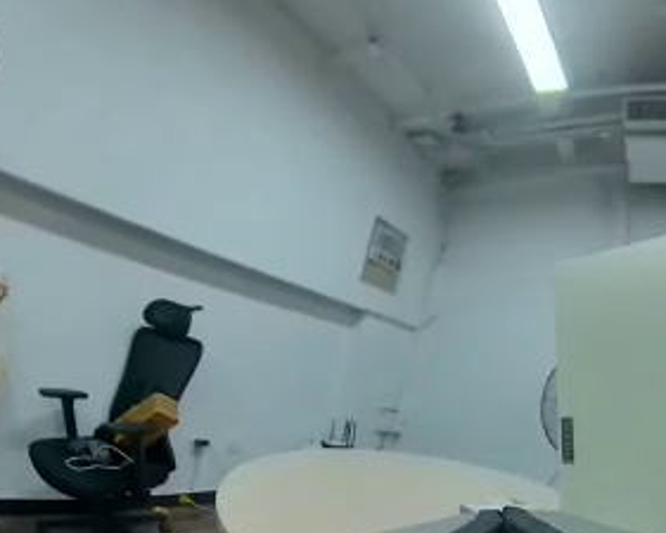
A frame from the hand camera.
Find the depth of the surface at (520, 86).
Answer: 2.33 m
How far back from the lens is the surface at (323, 257)?
Answer: 2.61 m
The surface at (420, 422) closer than the surface at (522, 112)? (yes/no)
Answer: No
